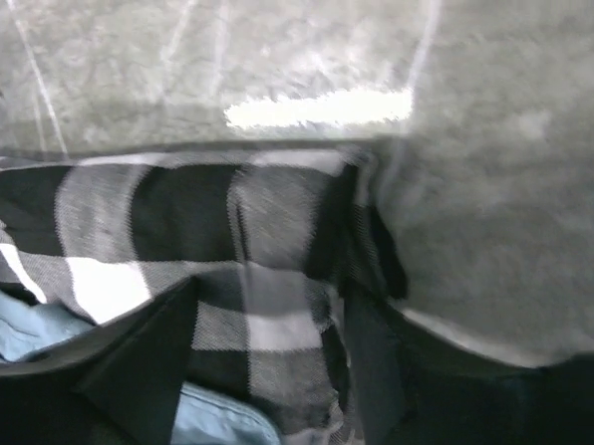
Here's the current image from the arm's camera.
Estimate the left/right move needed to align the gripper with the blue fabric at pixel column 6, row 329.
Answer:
Left 14.5 cm
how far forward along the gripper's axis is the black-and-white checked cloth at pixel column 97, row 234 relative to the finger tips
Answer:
1.2 cm
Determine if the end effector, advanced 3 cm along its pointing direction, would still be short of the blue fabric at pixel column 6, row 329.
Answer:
Nope
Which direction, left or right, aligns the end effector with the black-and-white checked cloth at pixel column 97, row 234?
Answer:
Left
